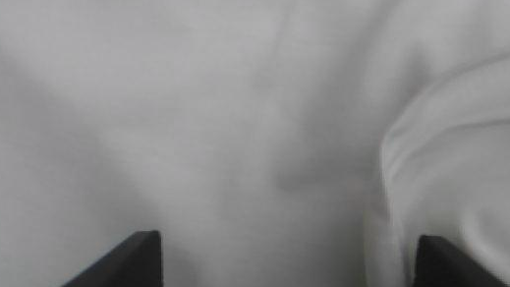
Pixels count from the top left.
Operator: Side of the rolled ridge located at (x=390, y=261) with respect to the end effector: left or right?
Robot: right
Operator: Along the tool's pointing axis, how far past the tip is the rolled ridge located at (x=390, y=261)?
Robot: 1.5 centimetres
